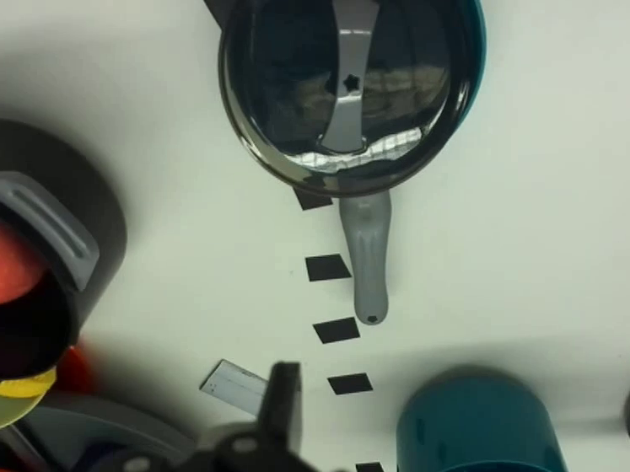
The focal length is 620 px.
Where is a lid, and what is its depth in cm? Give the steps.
Pixel: (347, 72)
Edge pixels: (223, 98), (470, 98)
Size in the image = 470 - 223 = 247 px
Actual size ≈ 11.3 cm
Distance from the camera = focal length × actual size / size in the image = 620 × 11.3 / 247 = 28.4 cm
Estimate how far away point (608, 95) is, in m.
0.308
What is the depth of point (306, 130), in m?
0.287
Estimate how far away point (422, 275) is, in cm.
37.9
